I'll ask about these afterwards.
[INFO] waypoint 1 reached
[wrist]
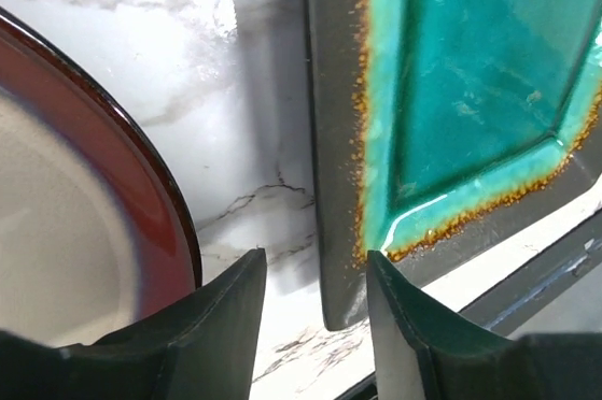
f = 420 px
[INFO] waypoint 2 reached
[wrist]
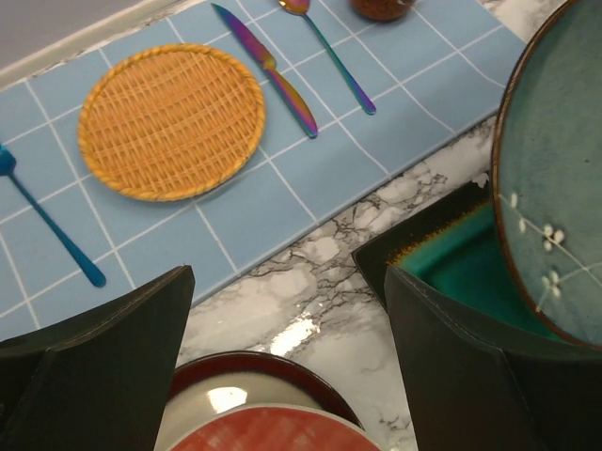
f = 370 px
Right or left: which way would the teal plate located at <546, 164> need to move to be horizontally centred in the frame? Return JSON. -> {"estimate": "left"}
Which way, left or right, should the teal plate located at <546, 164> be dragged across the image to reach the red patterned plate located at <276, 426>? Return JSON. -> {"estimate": "left"}
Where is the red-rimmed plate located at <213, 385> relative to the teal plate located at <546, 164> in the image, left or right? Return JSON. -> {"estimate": "left"}
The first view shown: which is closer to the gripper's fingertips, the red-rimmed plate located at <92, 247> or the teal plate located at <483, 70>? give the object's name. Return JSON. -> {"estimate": "red-rimmed plate"}
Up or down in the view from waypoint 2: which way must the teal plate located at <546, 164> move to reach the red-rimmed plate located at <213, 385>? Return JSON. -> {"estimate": "down"}
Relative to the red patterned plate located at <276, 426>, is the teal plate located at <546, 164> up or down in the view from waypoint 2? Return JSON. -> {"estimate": "up"}
